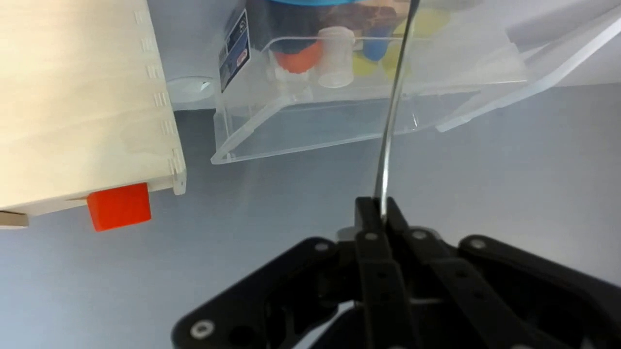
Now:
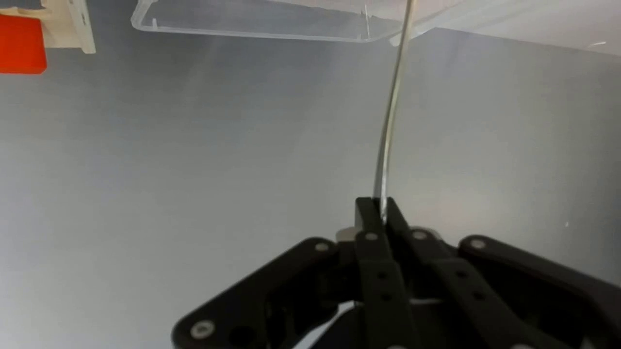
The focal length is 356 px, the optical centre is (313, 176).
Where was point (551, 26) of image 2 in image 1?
[603, 75]
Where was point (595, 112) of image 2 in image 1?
out of view
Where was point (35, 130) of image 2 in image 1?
[130, 251]
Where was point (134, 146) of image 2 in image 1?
[211, 253]
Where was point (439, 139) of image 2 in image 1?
[501, 204]
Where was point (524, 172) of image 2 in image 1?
[605, 226]
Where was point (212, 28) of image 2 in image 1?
[276, 149]
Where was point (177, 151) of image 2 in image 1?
[247, 253]
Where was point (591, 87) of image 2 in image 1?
out of view
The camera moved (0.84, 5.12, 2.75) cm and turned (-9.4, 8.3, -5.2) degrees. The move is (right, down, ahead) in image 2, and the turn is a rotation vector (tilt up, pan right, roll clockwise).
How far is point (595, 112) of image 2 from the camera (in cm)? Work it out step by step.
Match in image 1: out of view, so can't triangulate
Depth: about 164.7 cm
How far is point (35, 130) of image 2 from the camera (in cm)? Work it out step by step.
Match in image 1: (130, 251)
Lens distortion: small
With the camera's turn undone = (130, 251) rotated by (9.4, -8.3, 5.2) degrees = (59, 175)
Parallax in y = 175 - 130 = 45 px
Pixels from centre = 175 - 176 = -1 px
Depth = (focal length * move down - pixels from centre * move ahead) / parallax = (356 * 5.12 - (-1) * 2.75) / 45 = (1822.72 - (-2.75)) / 45 = 1825.47 / 45 = 40.6 cm
